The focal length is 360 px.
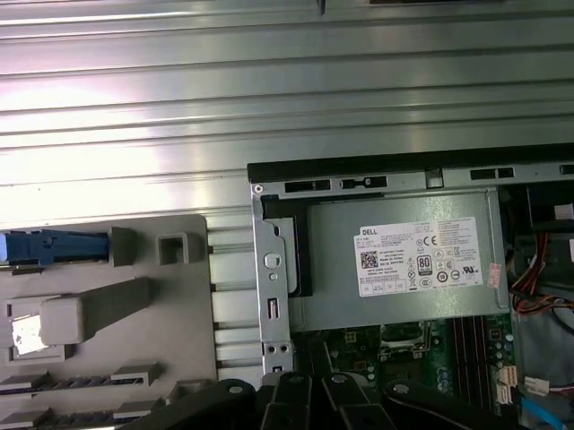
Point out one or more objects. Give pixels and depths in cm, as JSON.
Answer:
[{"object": "ribbed table", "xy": [135, 90], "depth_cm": 37.8}]

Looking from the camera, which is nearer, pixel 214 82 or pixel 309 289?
pixel 309 289

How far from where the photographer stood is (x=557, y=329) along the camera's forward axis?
37.5 cm

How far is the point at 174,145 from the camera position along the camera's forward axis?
1.235ft

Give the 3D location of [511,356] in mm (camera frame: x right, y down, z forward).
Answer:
(226, 139, 354)

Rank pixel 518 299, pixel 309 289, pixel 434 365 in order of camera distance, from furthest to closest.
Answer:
pixel 434 365
pixel 518 299
pixel 309 289

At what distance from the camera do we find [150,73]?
0.380 m

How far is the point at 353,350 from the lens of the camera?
1.145ft

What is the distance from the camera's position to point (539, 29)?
15.53 inches

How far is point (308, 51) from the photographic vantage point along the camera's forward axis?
386 millimetres

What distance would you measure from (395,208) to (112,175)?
0.298 metres

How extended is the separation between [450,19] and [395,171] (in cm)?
29.2

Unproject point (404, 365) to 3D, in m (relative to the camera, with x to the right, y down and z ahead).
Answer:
(0.117, 0.144, 0.350)

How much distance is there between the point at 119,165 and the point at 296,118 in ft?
0.637

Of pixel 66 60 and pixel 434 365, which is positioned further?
pixel 66 60

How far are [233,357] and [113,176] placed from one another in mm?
228

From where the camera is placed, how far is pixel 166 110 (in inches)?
14.89

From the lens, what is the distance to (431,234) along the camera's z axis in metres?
0.218
